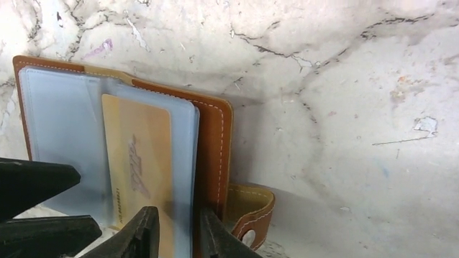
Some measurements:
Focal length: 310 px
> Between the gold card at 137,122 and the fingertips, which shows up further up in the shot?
the gold card at 137,122
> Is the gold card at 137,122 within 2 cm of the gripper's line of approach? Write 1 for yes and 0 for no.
0
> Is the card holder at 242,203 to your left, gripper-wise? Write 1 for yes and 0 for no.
0
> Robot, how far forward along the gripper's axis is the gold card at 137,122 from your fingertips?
approx. 3.4 cm
